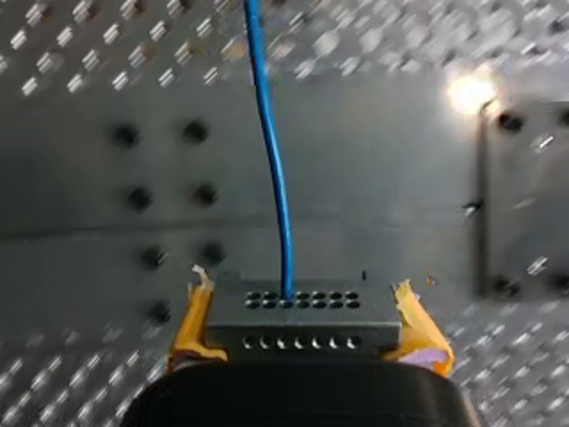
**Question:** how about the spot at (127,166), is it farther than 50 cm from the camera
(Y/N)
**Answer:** N

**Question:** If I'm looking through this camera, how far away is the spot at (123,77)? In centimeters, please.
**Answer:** 23.7

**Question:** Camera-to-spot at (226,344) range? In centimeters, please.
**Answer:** 11.2

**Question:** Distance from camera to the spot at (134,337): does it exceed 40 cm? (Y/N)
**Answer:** N

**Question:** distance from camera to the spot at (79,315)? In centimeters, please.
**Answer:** 26.6

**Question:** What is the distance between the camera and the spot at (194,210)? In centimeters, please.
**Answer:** 25.2

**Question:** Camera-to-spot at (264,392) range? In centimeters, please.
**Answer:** 7.8

